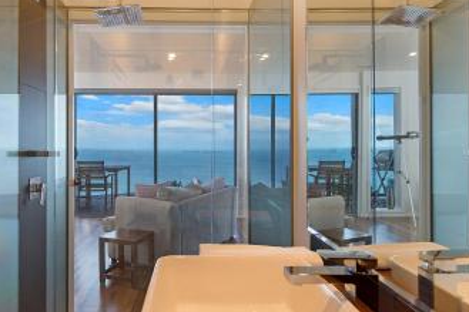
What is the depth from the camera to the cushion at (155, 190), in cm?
282.4
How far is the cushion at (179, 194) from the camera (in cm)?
283.6
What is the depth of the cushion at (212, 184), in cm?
276.4
